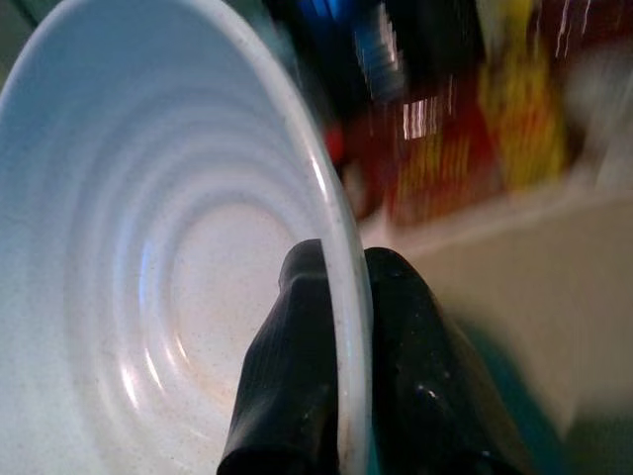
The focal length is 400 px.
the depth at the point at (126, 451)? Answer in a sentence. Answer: I'd estimate 13.5 cm.
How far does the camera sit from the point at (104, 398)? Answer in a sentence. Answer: It's about 14.4 cm away.
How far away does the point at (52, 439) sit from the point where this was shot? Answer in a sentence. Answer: Its depth is about 13.8 cm.
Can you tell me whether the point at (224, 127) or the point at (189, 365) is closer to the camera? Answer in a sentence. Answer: Pretty sure it's the point at (224, 127).
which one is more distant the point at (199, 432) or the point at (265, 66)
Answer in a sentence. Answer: The point at (199, 432) is further.
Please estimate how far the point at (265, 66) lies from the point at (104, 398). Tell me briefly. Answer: Roughly 13.7 cm in a straight line.
